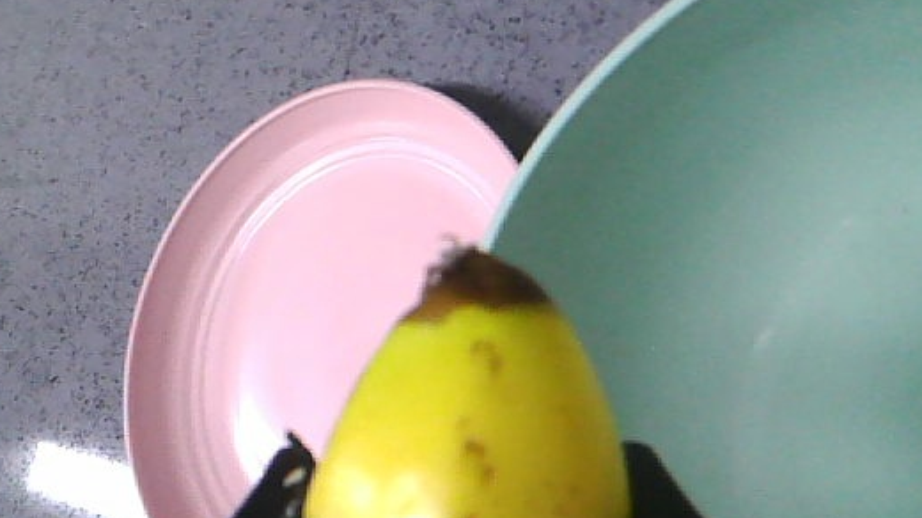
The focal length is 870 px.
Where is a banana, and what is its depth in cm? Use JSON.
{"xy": [468, 510], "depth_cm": 7.9}
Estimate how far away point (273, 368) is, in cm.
33.9
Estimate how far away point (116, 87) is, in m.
0.458
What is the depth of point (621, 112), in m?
0.191
